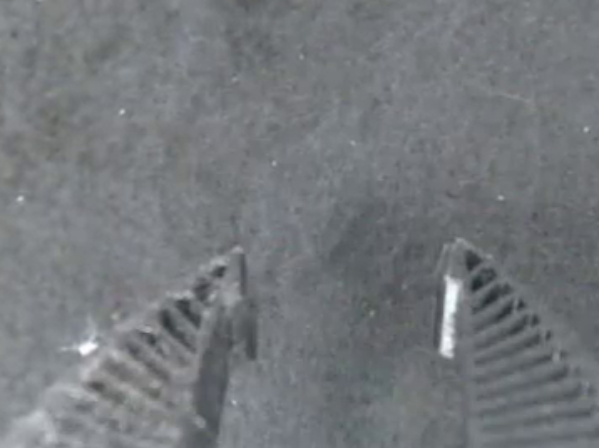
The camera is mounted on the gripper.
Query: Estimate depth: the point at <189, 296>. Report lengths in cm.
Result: 11.3cm.
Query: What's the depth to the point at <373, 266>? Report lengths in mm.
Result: 145mm.
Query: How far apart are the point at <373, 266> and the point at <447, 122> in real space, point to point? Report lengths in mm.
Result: 31mm.
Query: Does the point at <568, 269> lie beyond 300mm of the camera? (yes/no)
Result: No.
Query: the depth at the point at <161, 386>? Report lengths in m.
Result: 0.096m.
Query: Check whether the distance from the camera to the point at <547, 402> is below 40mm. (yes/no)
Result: No.
